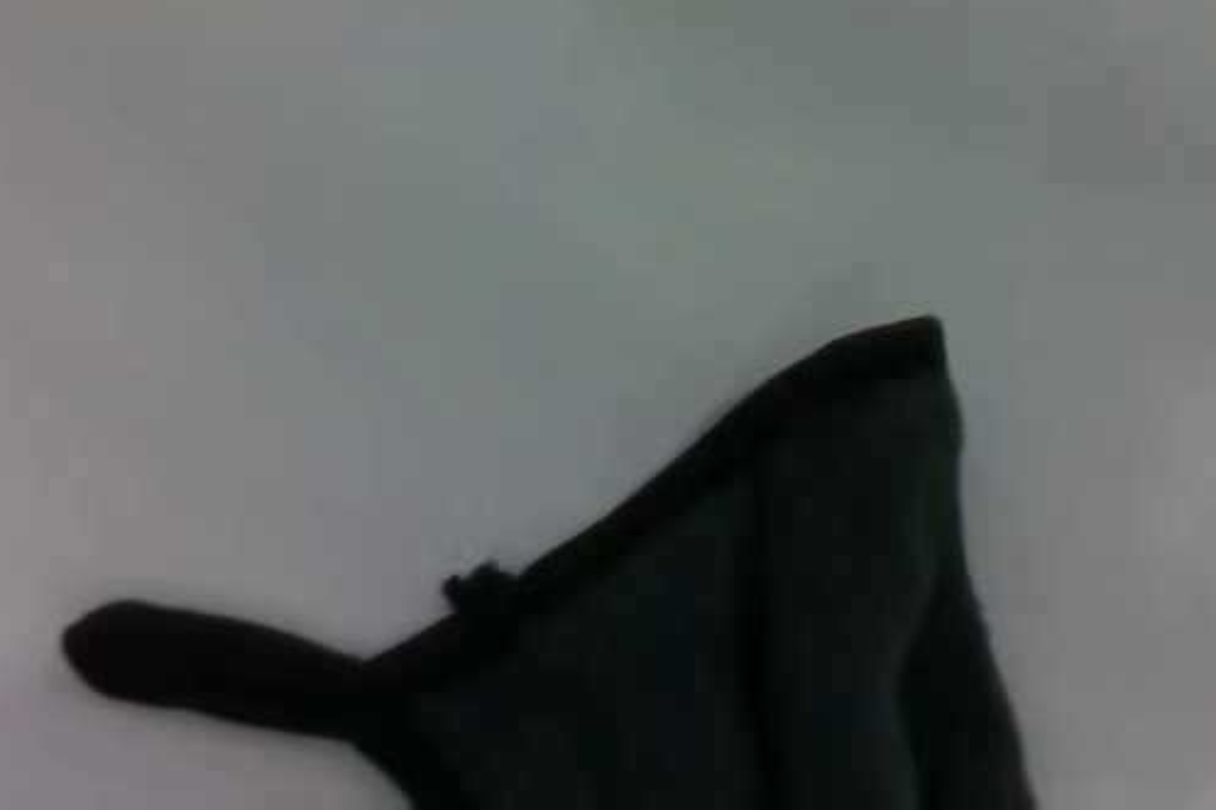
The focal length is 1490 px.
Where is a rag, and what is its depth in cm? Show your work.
Pixel: (779, 617)
Edges: (202, 714), (968, 565)
Span in the image = √((968 − 202)² + (714 − 565)²) = 780 px
Actual span ≈ 12.3 cm
Depth = focal length × actual span / span in the image = 1490 × 12.3 / 780 = 23.5 cm
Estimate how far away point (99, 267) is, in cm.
26.3
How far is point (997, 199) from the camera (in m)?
0.284
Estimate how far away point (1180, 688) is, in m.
0.243
